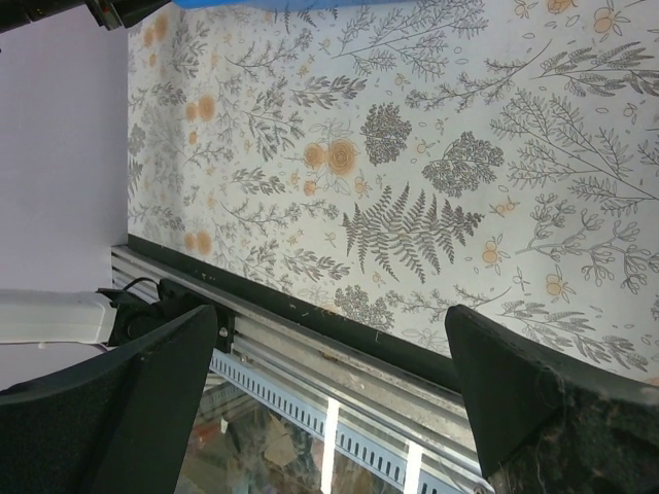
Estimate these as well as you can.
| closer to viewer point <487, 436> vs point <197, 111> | point <487, 436> |
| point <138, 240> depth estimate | 78cm |
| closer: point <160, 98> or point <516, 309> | point <516, 309> |
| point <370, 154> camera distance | 43cm |
